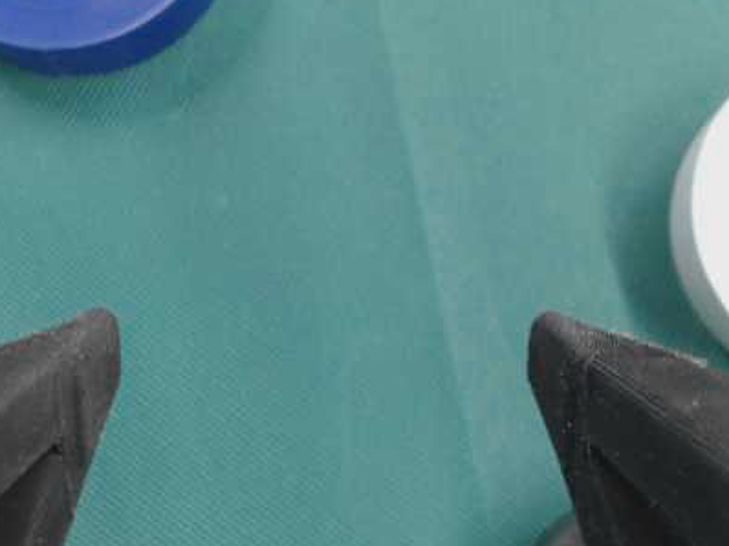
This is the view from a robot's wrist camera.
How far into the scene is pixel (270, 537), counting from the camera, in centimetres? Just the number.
25.0
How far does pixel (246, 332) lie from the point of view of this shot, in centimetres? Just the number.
25.7
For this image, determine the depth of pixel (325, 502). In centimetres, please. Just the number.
25.1
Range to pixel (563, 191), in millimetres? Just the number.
265
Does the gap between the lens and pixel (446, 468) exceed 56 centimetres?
no
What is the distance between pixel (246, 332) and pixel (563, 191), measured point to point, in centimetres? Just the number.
7.8
